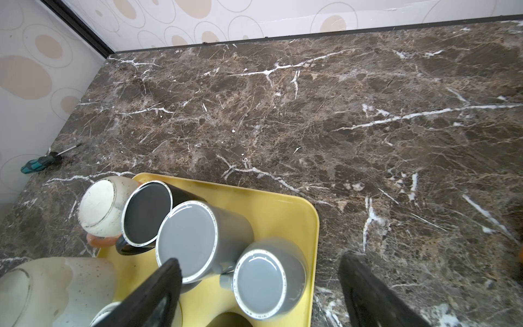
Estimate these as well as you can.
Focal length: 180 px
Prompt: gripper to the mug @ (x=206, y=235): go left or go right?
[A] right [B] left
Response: B

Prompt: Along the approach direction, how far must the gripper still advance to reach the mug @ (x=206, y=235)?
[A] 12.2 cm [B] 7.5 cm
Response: B

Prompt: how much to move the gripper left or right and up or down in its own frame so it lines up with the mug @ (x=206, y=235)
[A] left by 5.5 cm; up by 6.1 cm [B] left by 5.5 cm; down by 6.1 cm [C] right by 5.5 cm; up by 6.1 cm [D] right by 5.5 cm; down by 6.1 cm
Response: B

